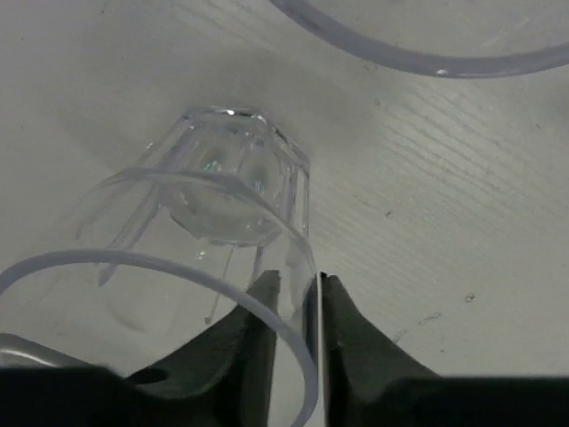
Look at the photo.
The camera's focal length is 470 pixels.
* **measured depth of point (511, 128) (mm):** 159
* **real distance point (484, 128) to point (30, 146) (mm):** 171
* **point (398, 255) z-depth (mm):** 199
